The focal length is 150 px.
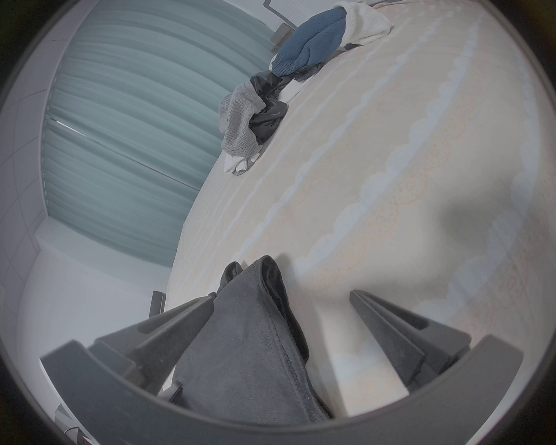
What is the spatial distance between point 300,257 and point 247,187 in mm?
187

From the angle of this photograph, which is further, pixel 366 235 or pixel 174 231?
pixel 174 231

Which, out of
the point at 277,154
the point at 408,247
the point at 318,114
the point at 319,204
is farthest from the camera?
the point at 277,154

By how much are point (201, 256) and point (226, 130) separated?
0.301 m

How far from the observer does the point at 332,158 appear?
12.8 centimetres

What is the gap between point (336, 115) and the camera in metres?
0.143

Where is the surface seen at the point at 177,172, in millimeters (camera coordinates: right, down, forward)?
(-1024, -520, 1313)

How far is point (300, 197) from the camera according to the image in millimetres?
145

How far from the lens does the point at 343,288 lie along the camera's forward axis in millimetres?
84

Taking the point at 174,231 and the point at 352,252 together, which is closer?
the point at 352,252

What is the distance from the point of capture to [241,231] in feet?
0.723

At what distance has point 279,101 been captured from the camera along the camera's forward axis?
28.0 centimetres

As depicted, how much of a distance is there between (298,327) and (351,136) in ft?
0.539

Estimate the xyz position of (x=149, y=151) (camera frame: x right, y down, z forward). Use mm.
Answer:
(-1242, -696, 1089)

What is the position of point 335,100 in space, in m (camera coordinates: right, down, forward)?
(0.075, -0.161, 0.156)

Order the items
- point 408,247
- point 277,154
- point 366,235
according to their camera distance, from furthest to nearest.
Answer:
point 277,154 > point 366,235 > point 408,247

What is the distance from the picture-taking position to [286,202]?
0.159 m

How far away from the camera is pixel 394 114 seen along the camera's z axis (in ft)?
0.285

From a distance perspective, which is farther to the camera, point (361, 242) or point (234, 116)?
point (234, 116)

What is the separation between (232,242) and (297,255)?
0.139 metres

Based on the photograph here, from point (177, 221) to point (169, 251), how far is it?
0.652m

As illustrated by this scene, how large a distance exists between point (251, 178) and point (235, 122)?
0.112m

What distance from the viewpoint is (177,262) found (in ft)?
2.549
